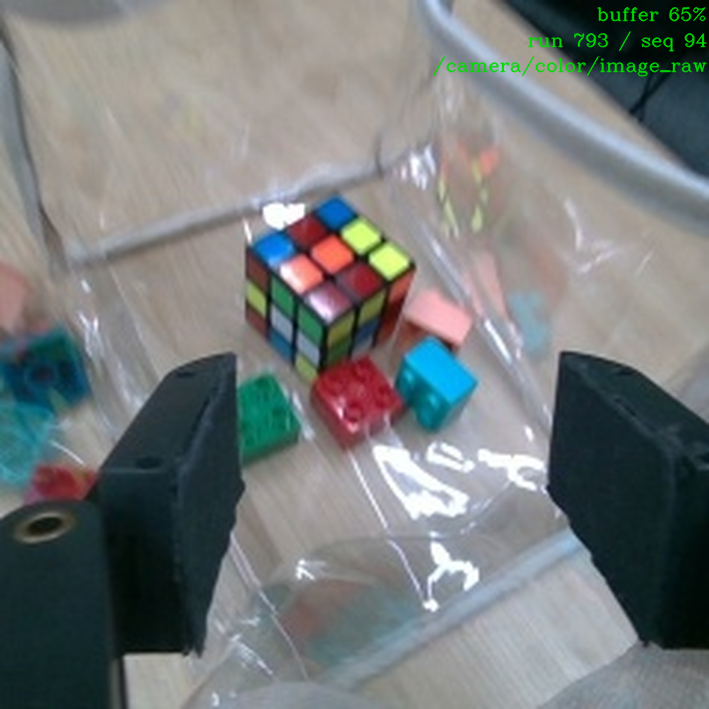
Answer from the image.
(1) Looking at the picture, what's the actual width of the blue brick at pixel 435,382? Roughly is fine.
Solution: 4 centimetres
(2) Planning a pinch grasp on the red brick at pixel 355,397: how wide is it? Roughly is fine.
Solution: 3 centimetres
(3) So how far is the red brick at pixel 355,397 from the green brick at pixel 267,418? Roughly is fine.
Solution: 4 centimetres
